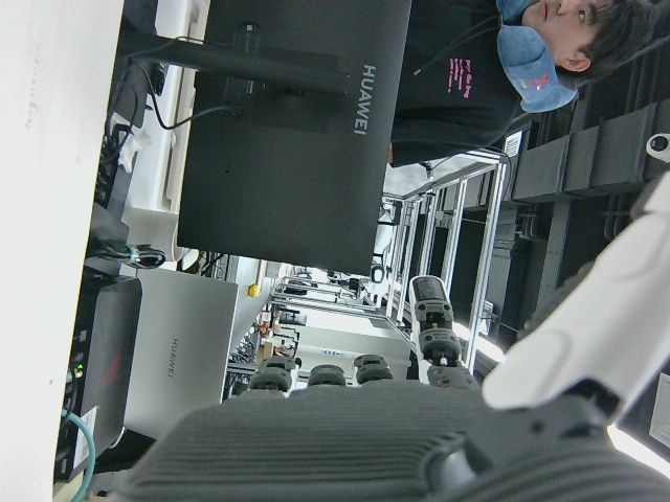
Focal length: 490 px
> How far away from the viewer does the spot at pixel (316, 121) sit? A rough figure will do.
73 cm
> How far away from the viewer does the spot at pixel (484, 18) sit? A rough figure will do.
108 cm
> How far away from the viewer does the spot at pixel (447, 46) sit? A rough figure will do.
108 cm
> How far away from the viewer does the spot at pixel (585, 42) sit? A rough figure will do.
101 cm
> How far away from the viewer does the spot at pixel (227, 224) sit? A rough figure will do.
74 cm
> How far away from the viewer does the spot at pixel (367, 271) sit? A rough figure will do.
73 cm
